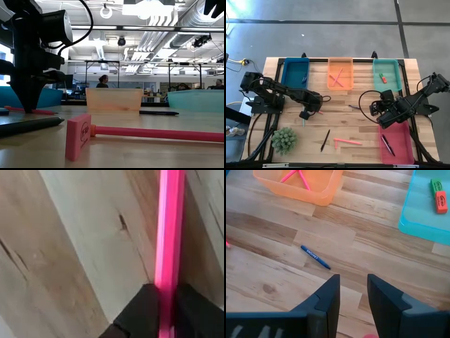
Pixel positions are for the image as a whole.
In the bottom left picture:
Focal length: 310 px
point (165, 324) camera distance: 0.10 metres
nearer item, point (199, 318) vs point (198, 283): point (199, 318)
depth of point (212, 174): 0.10 metres
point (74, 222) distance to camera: 0.11 metres
